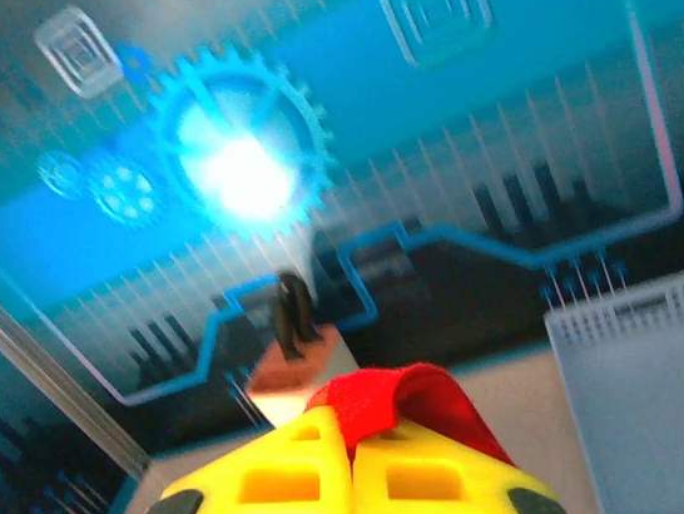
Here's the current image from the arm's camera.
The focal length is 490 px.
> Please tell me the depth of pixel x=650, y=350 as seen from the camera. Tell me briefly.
The estimated depth of pixel x=650, y=350 from the camera is 26.7 in.
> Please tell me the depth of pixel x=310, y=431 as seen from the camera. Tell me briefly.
The estimated depth of pixel x=310, y=431 from the camera is 3.2 in.
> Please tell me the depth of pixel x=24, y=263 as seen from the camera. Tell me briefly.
The estimated depth of pixel x=24, y=263 from the camera is 34.4 in.
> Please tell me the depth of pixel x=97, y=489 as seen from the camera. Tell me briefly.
The estimated depth of pixel x=97, y=489 from the camera is 39.2 in.
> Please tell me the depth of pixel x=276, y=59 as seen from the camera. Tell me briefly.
The estimated depth of pixel x=276, y=59 from the camera is 25.4 in.
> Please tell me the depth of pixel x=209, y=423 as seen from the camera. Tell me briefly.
The estimated depth of pixel x=209, y=423 from the camera is 40.2 in.
